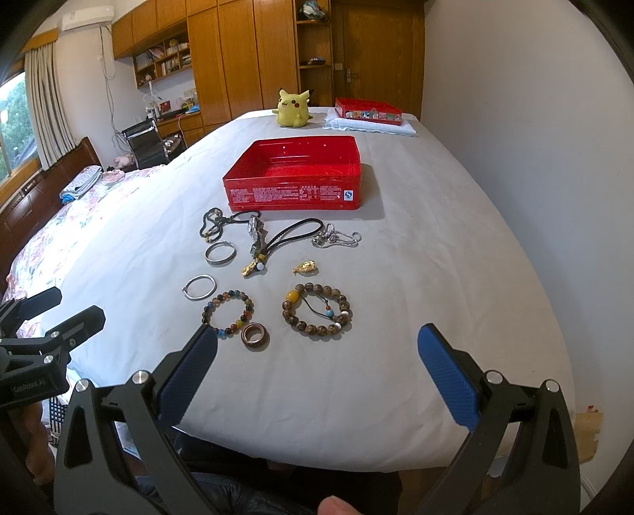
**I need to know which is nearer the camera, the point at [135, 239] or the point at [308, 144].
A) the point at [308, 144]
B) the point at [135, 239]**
B

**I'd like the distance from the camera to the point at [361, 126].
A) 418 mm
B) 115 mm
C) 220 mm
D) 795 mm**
D

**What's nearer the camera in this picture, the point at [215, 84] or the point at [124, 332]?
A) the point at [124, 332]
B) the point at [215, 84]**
A

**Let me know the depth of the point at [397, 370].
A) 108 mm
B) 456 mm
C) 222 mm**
C

